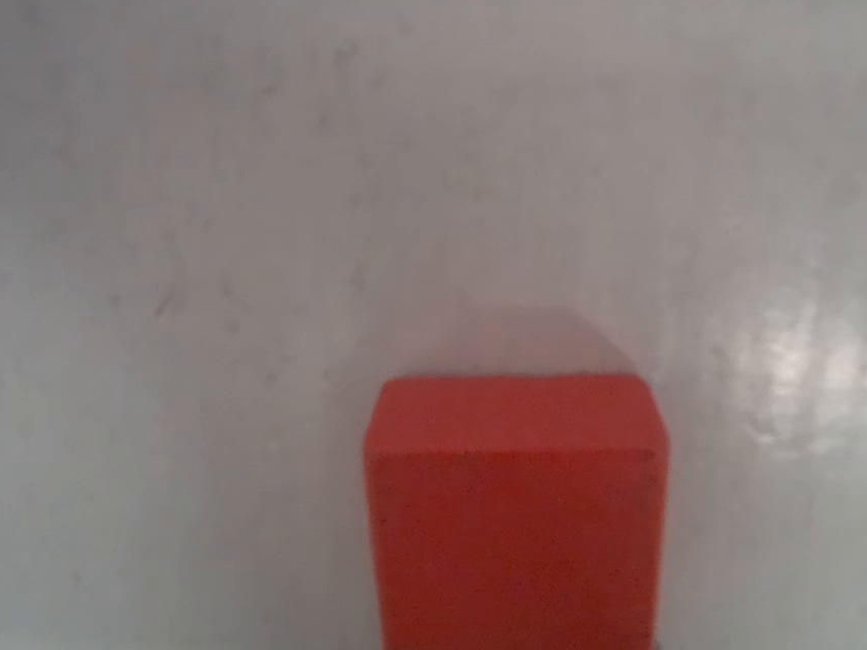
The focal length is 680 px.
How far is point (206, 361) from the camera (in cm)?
7.8
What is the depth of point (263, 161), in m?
0.07
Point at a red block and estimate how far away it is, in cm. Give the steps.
Pixel: (517, 598)
Edge pixels: (381, 621), (655, 621)
Apparent span = 655 - 381 = 274 px
True span ~ 2.7 cm
Distance from the camera = focal length * true span / apparent span = 680 * 2.7 / 274 = 6.7 cm
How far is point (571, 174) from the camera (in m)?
0.07
